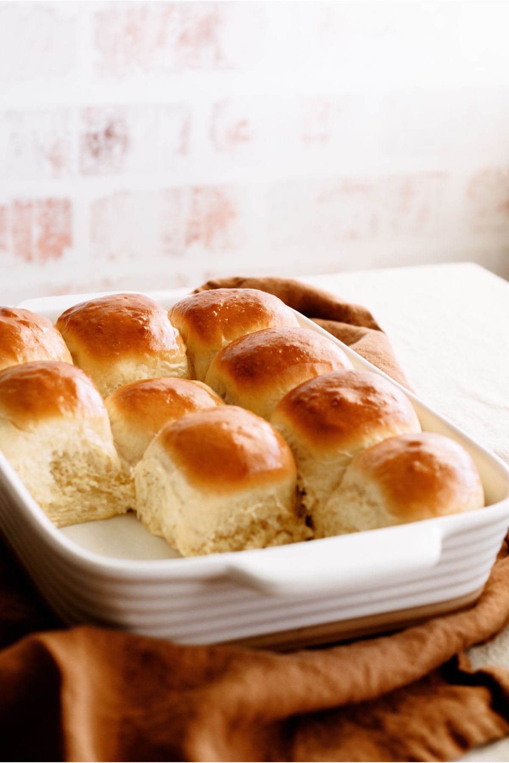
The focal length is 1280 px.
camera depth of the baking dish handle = 21.1 inches
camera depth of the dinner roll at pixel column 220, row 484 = 22.9 inches
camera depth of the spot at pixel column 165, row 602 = 21.0 inches
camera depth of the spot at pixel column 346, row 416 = 24.5 inches
